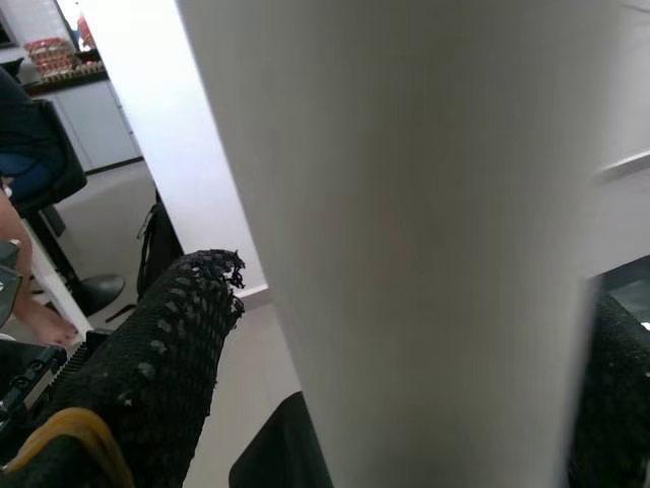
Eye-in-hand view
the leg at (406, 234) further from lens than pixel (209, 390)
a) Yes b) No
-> b)
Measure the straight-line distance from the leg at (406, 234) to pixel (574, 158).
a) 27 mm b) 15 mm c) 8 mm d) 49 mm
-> a)
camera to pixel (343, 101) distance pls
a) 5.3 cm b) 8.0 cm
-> b)
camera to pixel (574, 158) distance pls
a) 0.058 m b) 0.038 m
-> a)
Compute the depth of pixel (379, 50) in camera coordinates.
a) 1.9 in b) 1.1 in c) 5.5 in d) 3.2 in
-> d)
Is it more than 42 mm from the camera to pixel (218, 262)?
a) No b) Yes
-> b)
